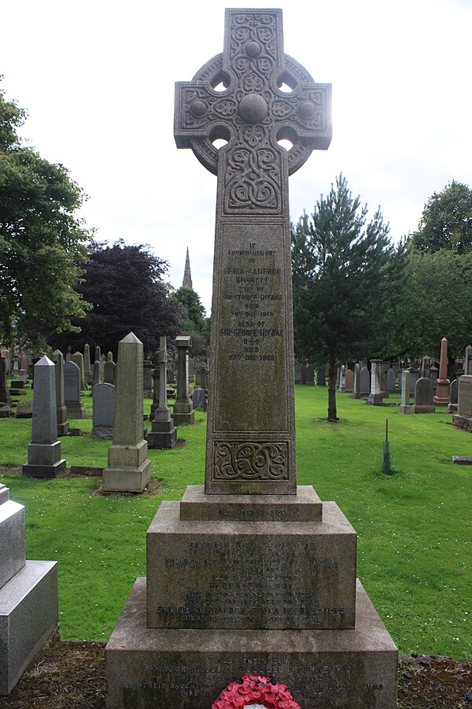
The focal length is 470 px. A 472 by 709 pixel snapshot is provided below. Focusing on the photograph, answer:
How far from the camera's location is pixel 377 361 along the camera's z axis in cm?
2334

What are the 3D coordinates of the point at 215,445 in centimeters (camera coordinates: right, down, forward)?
(-15, 69, 352)

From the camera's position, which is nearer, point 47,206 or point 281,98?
point 281,98

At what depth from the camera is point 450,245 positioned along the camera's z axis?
39.1 metres

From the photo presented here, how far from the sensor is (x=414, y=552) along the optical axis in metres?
5.98

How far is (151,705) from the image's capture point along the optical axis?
115 inches

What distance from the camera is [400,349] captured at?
30.0 m

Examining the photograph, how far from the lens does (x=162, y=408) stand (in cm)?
1251

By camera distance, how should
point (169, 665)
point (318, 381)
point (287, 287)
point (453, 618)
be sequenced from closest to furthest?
point (169, 665) → point (287, 287) → point (453, 618) → point (318, 381)

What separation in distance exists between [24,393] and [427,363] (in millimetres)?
22372

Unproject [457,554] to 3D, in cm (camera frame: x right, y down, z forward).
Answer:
(283, 256, 598)

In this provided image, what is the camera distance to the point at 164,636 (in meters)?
3.03

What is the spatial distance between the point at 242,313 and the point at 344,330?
13518mm

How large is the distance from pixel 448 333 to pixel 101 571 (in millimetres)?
27174

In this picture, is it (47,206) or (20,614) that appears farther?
(47,206)

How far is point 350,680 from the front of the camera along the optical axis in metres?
2.92

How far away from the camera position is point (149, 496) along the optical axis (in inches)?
323

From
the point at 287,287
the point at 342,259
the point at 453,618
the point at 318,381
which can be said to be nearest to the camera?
the point at 287,287

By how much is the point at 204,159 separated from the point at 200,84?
0.59 metres

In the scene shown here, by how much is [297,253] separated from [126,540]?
12400mm

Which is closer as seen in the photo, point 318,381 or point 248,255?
point 248,255

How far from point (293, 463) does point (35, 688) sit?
2.29 meters

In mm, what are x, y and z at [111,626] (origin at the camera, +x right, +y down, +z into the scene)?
(-1117, 2438, 4188)
